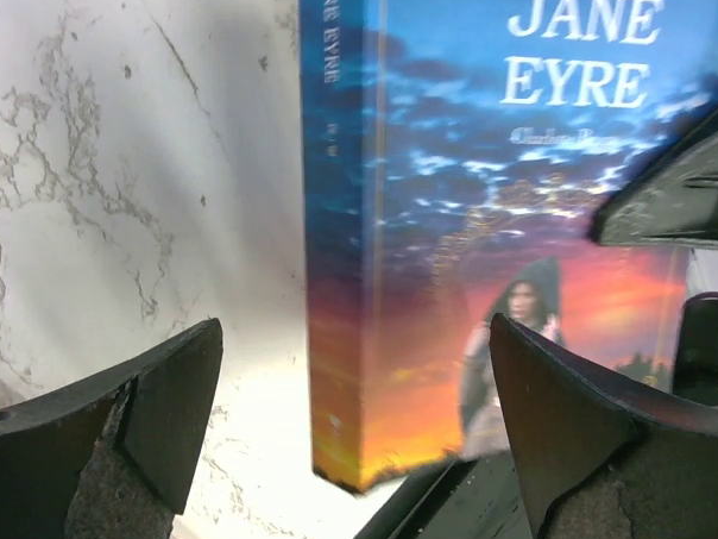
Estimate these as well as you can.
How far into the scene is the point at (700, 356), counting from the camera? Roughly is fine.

383 millimeters

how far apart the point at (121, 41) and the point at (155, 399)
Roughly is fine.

232 millimeters

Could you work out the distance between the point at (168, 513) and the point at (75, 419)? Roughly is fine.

47 millimeters

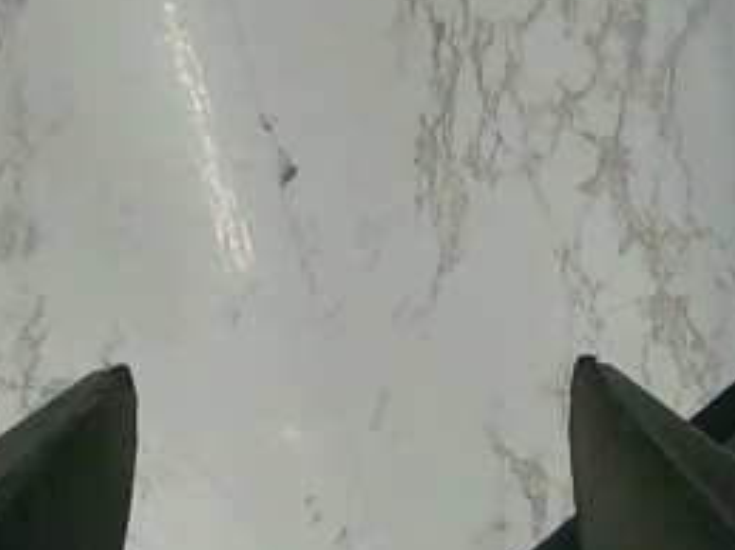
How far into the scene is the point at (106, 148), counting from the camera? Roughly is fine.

276 millimeters

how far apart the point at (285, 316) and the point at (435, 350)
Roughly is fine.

62 millimeters

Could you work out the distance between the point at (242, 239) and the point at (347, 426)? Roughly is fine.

68 millimeters

